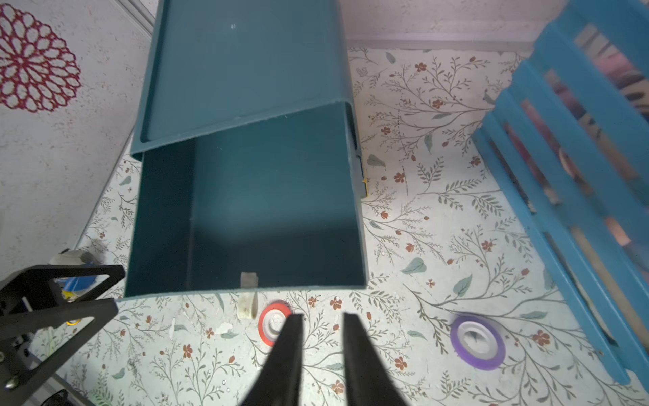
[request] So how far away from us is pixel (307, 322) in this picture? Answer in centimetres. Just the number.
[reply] 33.5
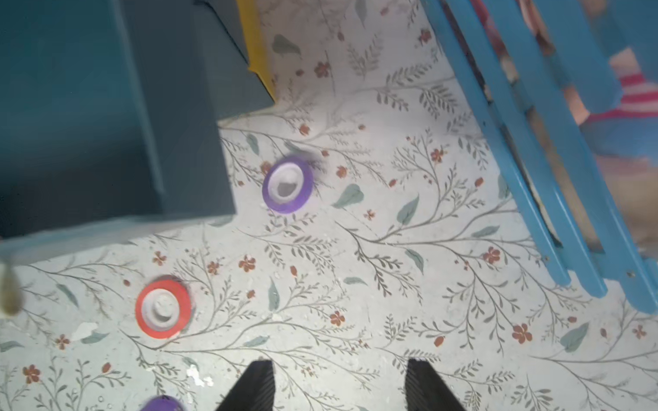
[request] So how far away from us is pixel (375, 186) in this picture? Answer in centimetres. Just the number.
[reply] 29.4
